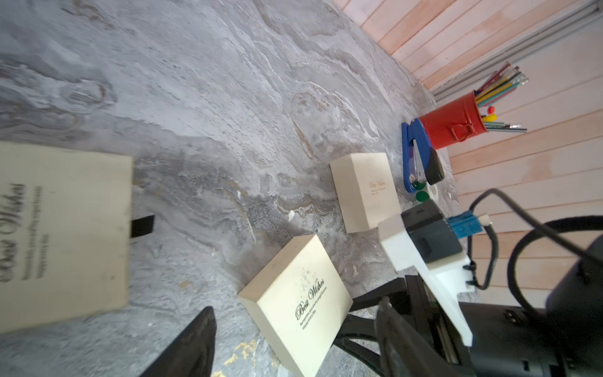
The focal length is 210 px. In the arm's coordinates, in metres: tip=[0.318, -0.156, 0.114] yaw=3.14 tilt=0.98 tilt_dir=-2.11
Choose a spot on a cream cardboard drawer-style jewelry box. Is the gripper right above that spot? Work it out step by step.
Cream cardboard drawer-style jewelry box: pixel (296, 299)
Going straight down, the gripper lands at: (221, 293)
Gap right in the picture ≈ 0.048 m
Gap up in the picture ≈ -0.005 m
Picture right, in the arm's axes = (cos(yaw), sin(yaw)) = (cos(3.14), sin(3.14)) = (-1.000, 0.002)
Picture up, in the arm's axes = (-sin(yaw), cos(yaw)) = (-0.002, -1.000)
Move = gap right * picture right + gap up * picture up = 0.048 * (-1.000, 0.002) + (-0.005) * (-0.002, -1.000) = (-0.048, 0.005) m
New position = tip + move = (0.318, -0.156) + (-0.048, 0.005) = (0.270, -0.151) m
Length of the move = sqrt((-0.048)^2 + 0.005^2) = 0.048 m
Lined up (within 0.02 m)? 0.048 >= 0.02, so no
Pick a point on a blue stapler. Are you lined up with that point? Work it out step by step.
Blue stapler: pixel (419, 152)
Going straight down, the gripper lands at: (221, 293)
Gap right in the picture ≈ 0.354 m
Gap up in the picture ≈ 0.219 m
Picture right, in the arm's axes = (cos(yaw), sin(yaw)) = (cos(3.14), sin(3.14)) = (-1.000, 0.002)
Picture up, in the arm's axes = (-sin(yaw), cos(yaw)) = (-0.002, -1.000)
Move = gap right * picture right + gap up * picture up = 0.354 * (-1.000, 0.002) + 0.219 * (-0.002, -1.000) = (-0.354, -0.218) m
New position = tip + move = (0.318, -0.156) + (-0.354, -0.218) = (-0.036, -0.374) m
Length of the move = sqrt((-0.354)^2 + (-0.218)^2) = 0.416 m
Lined up (within 0.02 m)? 0.416 >= 0.02, so no
